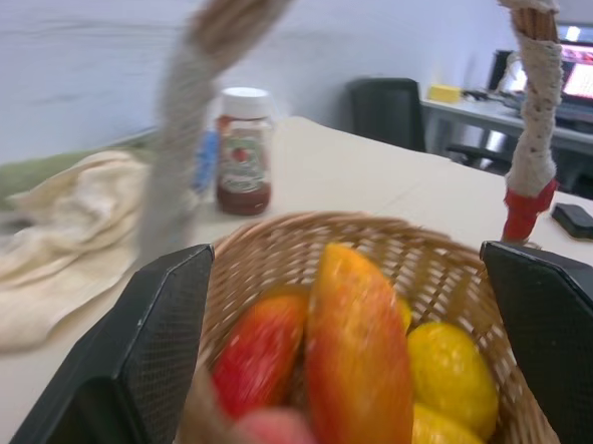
distance camera to the point at (415, 300) = 28 cm
greater camera distance (the point at (163, 171), the point at (163, 354)) = the point at (163, 171)
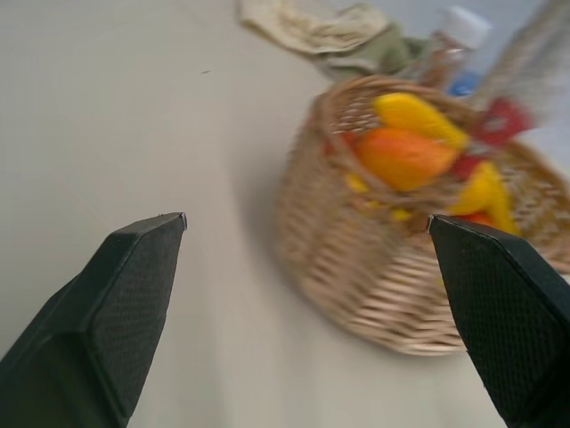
distance camera to the point at (245, 36) = 57 cm
greater camera distance (the point at (453, 46), the point at (105, 263)) = the point at (453, 46)
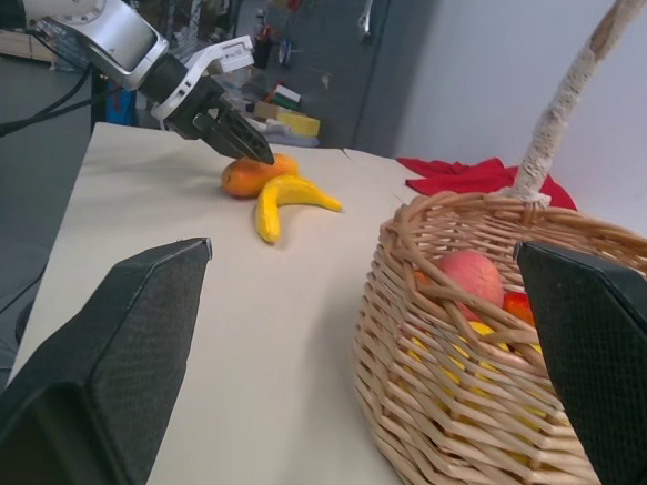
distance camera to the point at (143, 73) = 39 cm
greater camera distance (the point at (424, 241), the point at (587, 448)) = the point at (424, 241)
